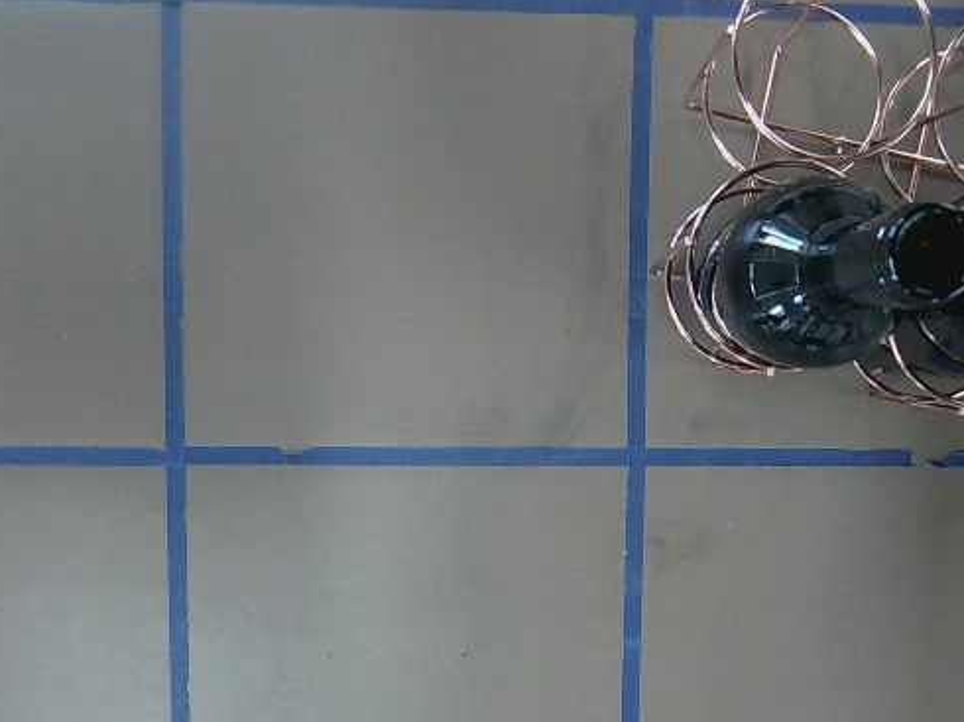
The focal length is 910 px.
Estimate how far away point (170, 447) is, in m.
0.481
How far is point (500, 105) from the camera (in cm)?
47.6
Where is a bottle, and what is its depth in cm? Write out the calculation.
Position in the image: (811, 270)
Edges: (791, 185), (879, 336)
Apparent size = √((879 - 791)² + (336 - 185)²) = 175 px
Physical size ≈ 6.4 cm
Depth = focal length × physical size / apparent size = 910 × 6.4 / 175 = 33.3 cm
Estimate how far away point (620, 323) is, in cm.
48.9
